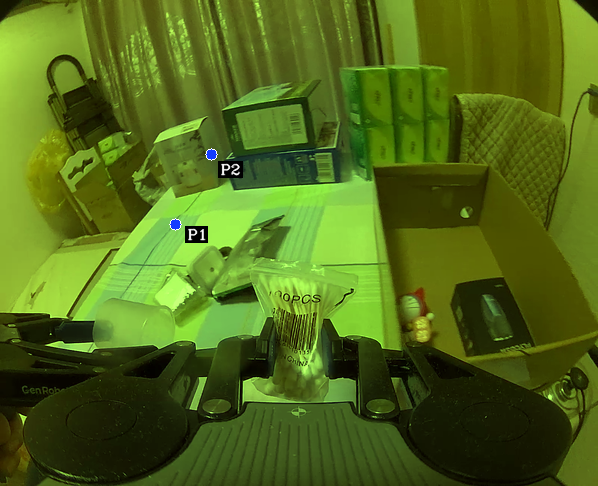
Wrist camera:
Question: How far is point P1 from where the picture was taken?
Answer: roughly 63.6 cm

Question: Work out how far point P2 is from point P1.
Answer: roughly 21.2 cm

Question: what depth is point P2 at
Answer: roughly 68.9 cm

